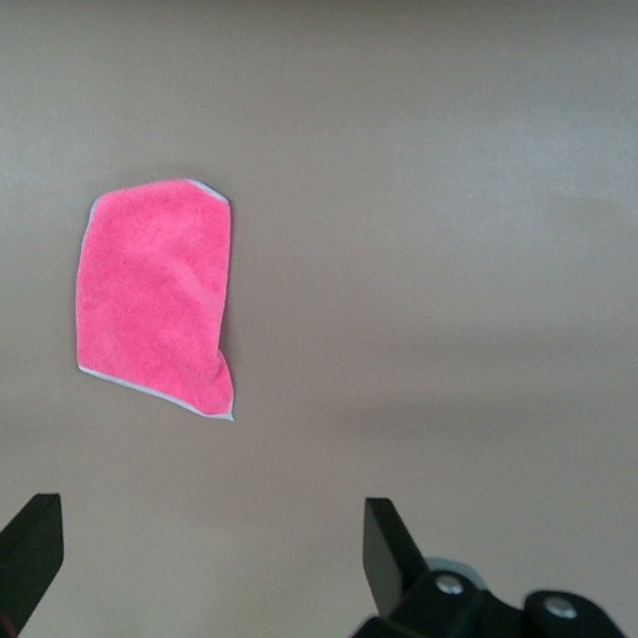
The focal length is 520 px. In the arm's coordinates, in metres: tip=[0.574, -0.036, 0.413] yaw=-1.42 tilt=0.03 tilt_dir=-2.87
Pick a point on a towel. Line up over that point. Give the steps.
Towel: pixel (154, 299)
Spot straight below the gripper: (237, 319)
Gap right in the picture: about -0.089 m
Gap up in the picture: about 0.024 m
Picture right, in the arm's axes = (cos(yaw), sin(yaw)) = (cos(-1.42), sin(-1.42)) = (0.150, -0.989)
Picture up, in the arm's axes = (-sin(yaw), cos(yaw)) = (0.989, 0.150)
Move = gap right * picture right + gap up * picture up = -0.089 * (0.150, -0.989) + 0.024 * (0.989, 0.150) = (0.010, 0.092) m
Goal = tip + move = (0.574, -0.036) + (0.010, 0.092) = (0.584, 0.056) m
Length of the move = sqrt(0.010^2 + 0.092^2) = 0.093 m
Lined up before the move (within 0.02 m)? 0.093 >= 0.02, so no
